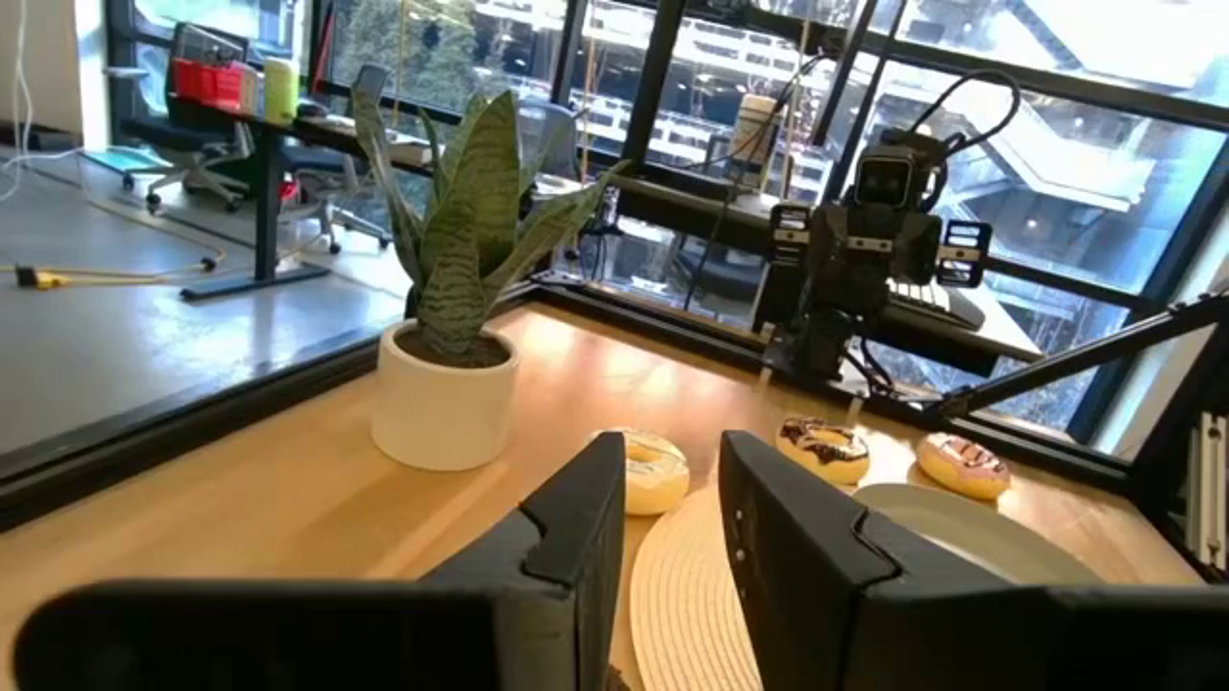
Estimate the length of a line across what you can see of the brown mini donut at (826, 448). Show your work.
Physical span ≈ 7.9 cm
Edges: (782, 427), (866, 469)
Apparent span = √((866 - 782)² + (469 - 427)²) = 94 px
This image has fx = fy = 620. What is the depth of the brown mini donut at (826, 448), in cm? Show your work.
Distance from the camera = focal length × physical span / apparent span = 620 × 7.9 / 94 = 52.1 cm
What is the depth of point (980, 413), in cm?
74.8
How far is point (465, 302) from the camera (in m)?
0.381
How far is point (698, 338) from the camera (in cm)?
78.2
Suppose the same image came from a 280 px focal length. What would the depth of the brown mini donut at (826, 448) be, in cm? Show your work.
Distance from the camera = focal length × physical span / apparent span = 280 × 7.9 / 94 = 23.5 cm
